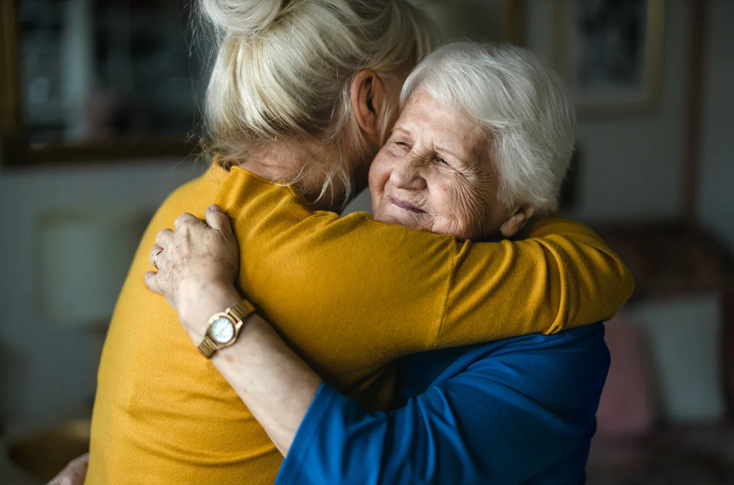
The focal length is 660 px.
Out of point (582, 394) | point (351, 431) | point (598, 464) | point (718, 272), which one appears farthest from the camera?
point (718, 272)

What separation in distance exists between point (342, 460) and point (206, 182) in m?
0.48

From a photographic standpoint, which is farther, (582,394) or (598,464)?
(598,464)

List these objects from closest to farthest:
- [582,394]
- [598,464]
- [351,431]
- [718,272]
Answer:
[351,431]
[582,394]
[598,464]
[718,272]

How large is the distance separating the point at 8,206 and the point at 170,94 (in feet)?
2.90

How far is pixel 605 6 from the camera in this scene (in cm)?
384

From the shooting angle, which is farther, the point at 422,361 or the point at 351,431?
the point at 422,361

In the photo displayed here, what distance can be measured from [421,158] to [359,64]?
181mm

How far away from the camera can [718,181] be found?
4145mm

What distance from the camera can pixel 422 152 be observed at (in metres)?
1.06

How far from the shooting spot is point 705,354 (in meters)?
3.24

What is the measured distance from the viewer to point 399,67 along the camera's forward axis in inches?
45.2

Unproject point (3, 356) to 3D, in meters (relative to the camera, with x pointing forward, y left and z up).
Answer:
(3.11, 1.71, -0.53)

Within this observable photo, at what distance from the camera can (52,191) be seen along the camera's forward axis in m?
3.03

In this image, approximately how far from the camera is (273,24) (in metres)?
1.00

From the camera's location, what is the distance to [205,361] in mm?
870

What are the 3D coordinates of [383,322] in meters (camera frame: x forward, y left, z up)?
(0.82, -0.02, -0.10)

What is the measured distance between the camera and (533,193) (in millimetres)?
1127

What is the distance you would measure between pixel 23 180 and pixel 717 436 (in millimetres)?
3419

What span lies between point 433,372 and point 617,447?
2310 millimetres

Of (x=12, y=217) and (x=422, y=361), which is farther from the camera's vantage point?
(x=12, y=217)

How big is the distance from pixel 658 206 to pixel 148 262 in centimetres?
388

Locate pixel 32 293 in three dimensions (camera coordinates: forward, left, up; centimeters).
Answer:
(307, 155, -24)
